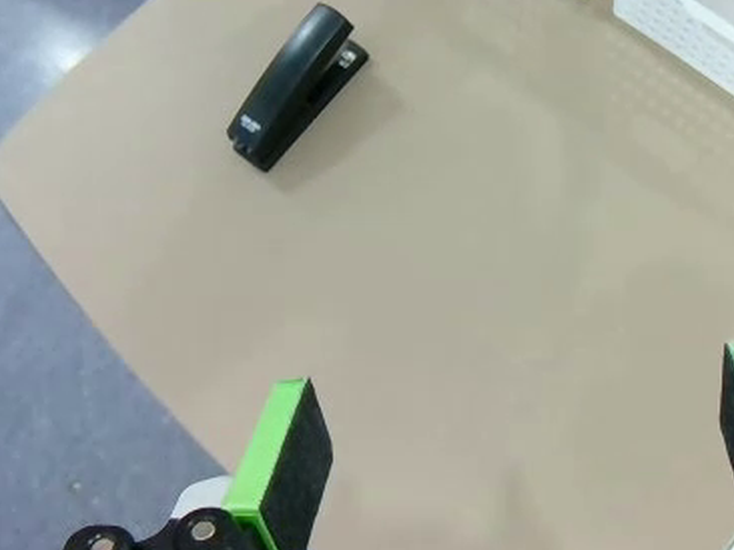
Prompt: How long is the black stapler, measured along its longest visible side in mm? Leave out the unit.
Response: 116

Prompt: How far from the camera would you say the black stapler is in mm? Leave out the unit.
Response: 485

